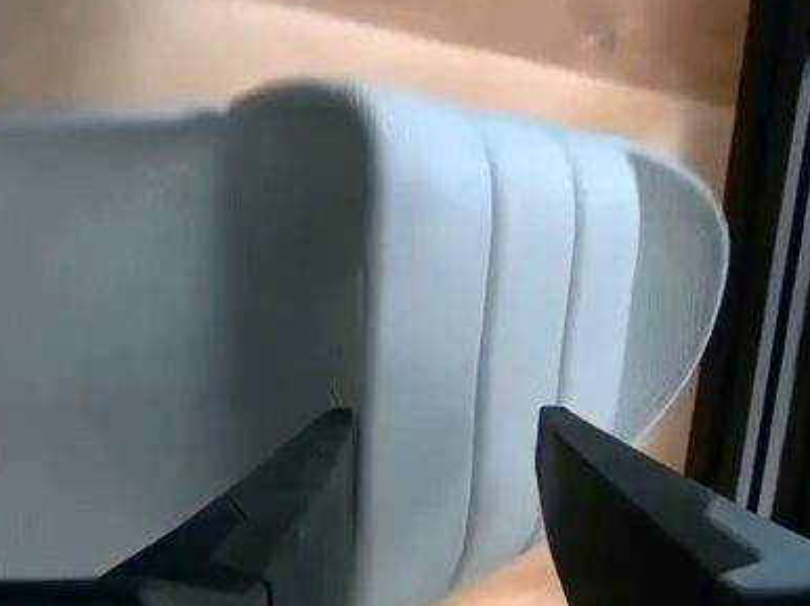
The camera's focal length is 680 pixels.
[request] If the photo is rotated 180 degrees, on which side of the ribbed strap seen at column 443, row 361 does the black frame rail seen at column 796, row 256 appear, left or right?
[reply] Left
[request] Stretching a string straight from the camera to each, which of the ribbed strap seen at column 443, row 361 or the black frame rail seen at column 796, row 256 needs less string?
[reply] The ribbed strap
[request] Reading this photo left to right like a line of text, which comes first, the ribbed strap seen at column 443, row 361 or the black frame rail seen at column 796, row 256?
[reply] The ribbed strap
